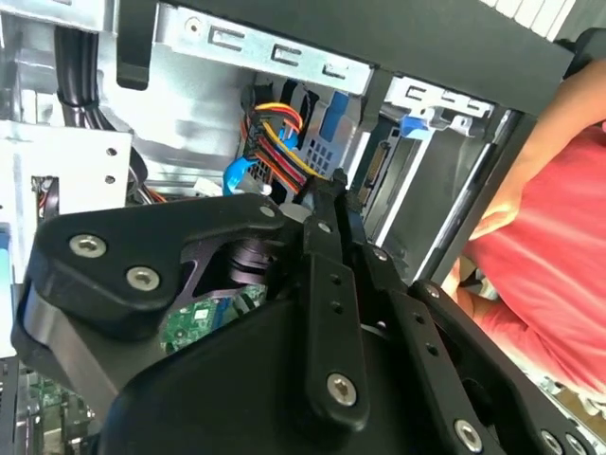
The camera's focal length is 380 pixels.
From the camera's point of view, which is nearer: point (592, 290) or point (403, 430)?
point (403, 430)

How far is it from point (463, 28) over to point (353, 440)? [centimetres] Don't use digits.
seventeen centimetres

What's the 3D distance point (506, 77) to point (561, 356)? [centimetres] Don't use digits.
seventy-two centimetres

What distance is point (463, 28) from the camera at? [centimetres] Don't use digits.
sixteen centimetres

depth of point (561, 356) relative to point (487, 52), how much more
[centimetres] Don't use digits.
fifty-three centimetres

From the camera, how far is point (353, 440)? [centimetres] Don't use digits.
six centimetres

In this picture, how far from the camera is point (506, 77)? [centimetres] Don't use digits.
nineteen centimetres

